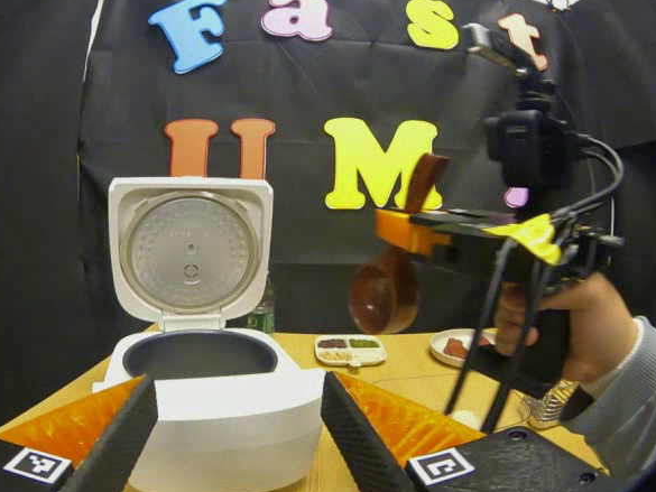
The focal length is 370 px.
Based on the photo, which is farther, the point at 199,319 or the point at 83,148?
the point at 83,148

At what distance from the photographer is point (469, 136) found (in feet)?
3.500

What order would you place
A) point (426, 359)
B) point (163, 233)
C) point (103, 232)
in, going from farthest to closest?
point (103, 232) > point (426, 359) > point (163, 233)

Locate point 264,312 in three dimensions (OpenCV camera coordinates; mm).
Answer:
(-135, 165, 761)

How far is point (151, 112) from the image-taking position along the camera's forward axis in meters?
0.998

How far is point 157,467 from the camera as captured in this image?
0.744 ft

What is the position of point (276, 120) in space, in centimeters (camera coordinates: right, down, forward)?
(-15.0, -44.3, 104.4)

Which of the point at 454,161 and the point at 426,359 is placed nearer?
the point at 426,359

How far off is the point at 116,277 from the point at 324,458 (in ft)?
1.317

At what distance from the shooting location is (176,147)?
1018mm

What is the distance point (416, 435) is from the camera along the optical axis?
9.9 centimetres

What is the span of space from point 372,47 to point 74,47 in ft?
3.428

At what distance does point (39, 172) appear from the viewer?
76.4 cm

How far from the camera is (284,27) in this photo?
101.5cm

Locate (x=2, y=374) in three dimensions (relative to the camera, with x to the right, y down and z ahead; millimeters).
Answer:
(-828, 427, 596)

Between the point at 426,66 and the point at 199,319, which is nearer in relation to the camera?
the point at 199,319

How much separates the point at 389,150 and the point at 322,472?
0.970 meters

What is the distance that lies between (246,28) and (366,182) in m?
0.736

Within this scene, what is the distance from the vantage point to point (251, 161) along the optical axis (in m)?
1.045

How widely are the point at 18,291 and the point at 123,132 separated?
683 mm

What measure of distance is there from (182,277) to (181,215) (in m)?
0.104

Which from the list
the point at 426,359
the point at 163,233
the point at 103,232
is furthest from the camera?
the point at 103,232

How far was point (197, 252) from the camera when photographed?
473mm
